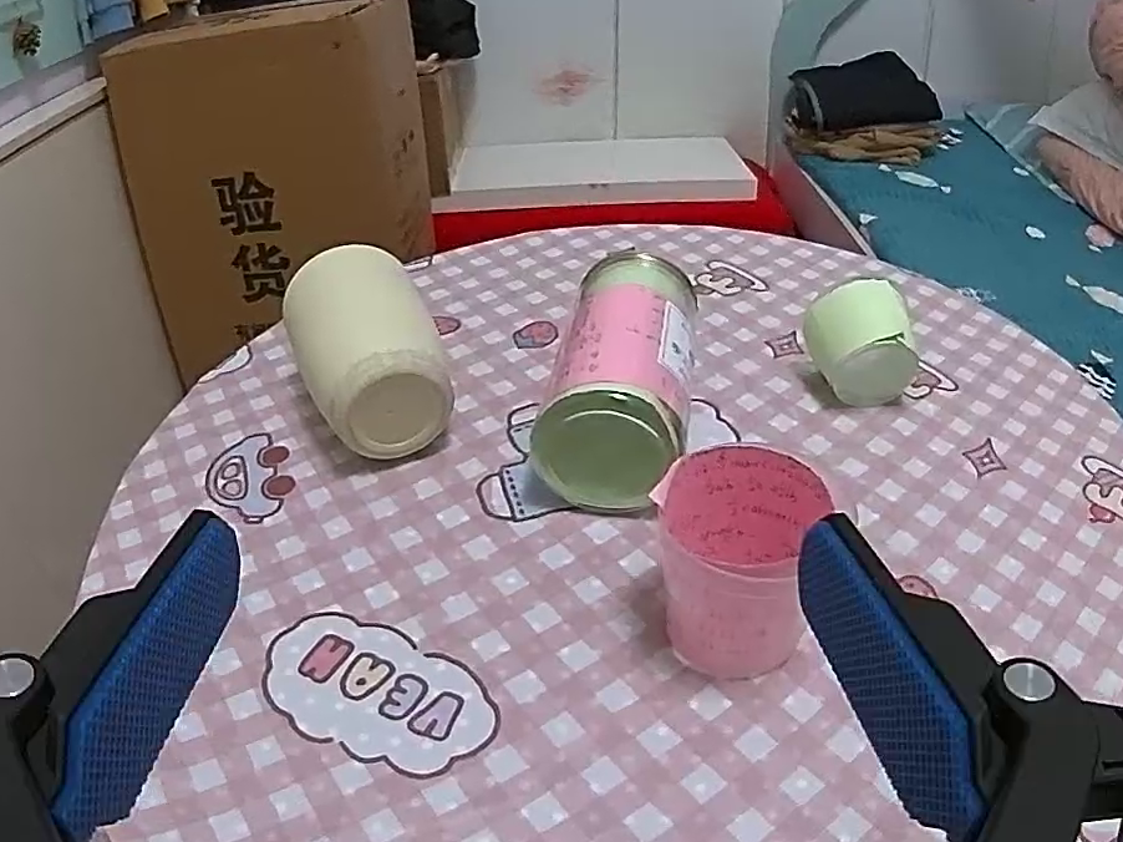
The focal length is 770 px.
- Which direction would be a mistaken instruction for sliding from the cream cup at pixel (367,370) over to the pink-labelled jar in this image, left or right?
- Left.
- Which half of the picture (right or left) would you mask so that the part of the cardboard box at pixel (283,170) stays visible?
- Right.
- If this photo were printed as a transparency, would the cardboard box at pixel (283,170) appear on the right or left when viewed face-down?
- Right.
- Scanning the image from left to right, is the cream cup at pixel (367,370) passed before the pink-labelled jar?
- Yes.
